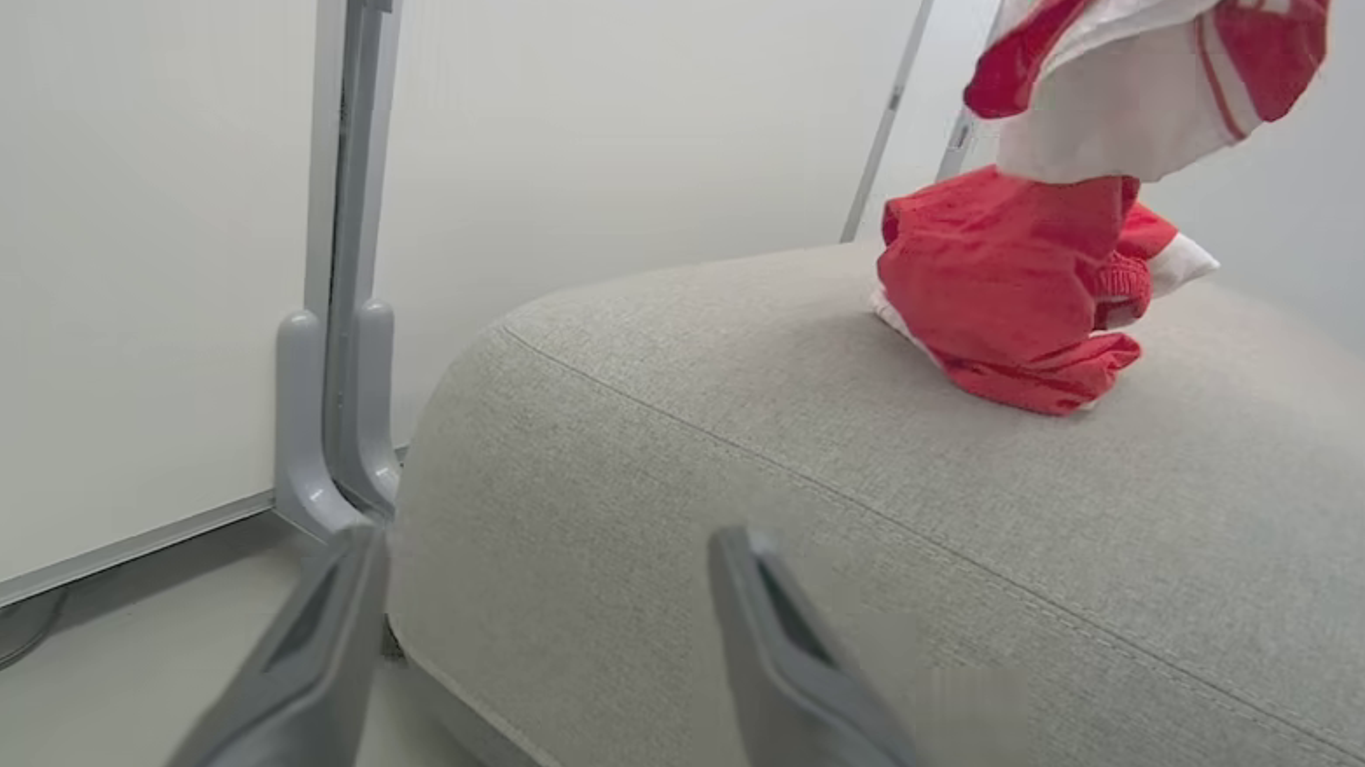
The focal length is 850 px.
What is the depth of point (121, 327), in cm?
57.5
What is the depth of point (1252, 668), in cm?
29.0
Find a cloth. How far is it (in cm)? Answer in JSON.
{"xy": [1026, 264], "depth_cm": 37.2}
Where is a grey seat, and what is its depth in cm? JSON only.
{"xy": [1267, 766], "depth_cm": 27.5}
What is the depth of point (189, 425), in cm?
65.2
